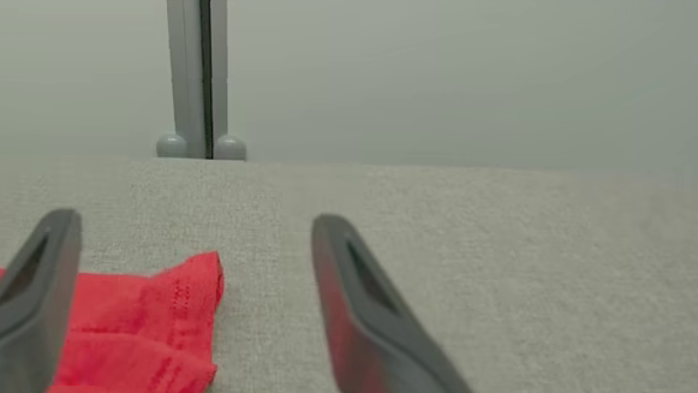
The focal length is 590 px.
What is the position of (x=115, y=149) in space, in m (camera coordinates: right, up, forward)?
(-0.285, 0.059, 0.685)

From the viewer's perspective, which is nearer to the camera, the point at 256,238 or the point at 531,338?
the point at 531,338

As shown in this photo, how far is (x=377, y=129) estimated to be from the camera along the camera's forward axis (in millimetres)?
701

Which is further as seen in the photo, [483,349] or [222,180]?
[222,180]

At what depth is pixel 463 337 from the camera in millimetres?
273

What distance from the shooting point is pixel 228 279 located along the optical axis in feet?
0.928

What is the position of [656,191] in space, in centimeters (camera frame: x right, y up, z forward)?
(18.7, 0.3, 41.8)

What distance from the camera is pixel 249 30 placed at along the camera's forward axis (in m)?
0.630

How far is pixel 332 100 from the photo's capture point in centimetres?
67.9

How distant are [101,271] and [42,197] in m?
0.094

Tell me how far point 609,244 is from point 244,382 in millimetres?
222

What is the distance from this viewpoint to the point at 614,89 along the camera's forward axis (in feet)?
2.287

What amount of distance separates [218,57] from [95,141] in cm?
18.8

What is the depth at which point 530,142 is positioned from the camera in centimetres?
72.4

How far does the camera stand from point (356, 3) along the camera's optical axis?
626 mm

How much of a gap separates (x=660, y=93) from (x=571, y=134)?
0.300 feet

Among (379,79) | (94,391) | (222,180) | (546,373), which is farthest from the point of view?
(379,79)

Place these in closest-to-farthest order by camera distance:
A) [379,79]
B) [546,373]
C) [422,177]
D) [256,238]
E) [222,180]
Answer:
1. [546,373]
2. [256,238]
3. [222,180]
4. [422,177]
5. [379,79]

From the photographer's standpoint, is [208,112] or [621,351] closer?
[621,351]

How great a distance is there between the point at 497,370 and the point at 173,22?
1.671 ft

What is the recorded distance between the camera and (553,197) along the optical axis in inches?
15.67

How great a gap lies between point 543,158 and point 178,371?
0.604 meters

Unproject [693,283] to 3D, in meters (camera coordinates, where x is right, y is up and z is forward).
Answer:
(0.166, -0.043, 0.333)
